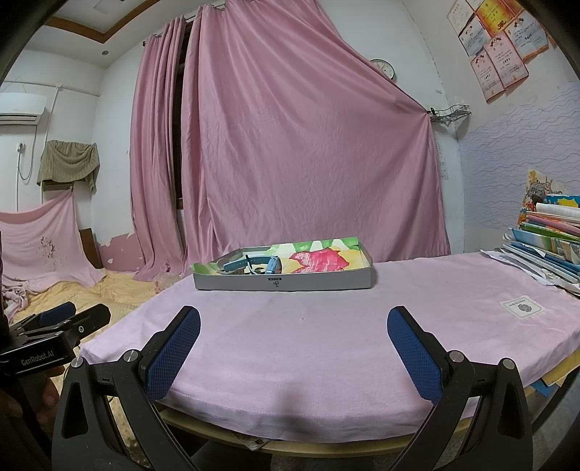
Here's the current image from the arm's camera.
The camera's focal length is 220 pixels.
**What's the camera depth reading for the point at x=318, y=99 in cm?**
About 109.1cm.

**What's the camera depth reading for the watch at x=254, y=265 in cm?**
About 44.5cm.

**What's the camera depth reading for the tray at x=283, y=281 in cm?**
About 37.0cm.

